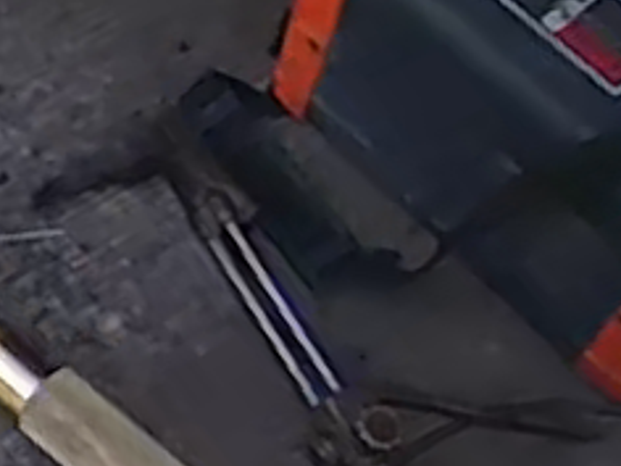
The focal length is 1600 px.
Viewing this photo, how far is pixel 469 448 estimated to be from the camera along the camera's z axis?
81.9 cm

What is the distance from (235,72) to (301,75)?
0.318 feet

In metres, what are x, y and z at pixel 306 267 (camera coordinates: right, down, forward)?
(-0.003, 0.018, 0.865)

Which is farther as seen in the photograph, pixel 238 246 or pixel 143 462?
pixel 238 246

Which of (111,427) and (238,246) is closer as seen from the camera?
(111,427)

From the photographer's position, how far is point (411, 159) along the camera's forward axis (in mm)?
805

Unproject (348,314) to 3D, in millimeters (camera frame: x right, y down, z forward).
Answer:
(19, 43, 863)

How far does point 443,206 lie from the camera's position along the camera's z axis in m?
0.813

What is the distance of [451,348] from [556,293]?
0.067m

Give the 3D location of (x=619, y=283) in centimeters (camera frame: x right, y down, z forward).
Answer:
(14.6, 2.3, 79.3)

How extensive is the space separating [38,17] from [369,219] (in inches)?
8.69

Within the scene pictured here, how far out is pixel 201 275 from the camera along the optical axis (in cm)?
83.2

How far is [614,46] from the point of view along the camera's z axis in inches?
29.50

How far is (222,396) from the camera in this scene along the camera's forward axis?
0.816 meters

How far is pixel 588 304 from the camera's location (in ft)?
2.672

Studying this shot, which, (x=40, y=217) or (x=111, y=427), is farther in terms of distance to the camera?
(x=40, y=217)

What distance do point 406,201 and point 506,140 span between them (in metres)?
0.082

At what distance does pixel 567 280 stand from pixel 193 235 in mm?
188

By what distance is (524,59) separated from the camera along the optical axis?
73.9 cm

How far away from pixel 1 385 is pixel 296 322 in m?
0.279

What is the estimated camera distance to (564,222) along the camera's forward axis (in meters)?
0.780
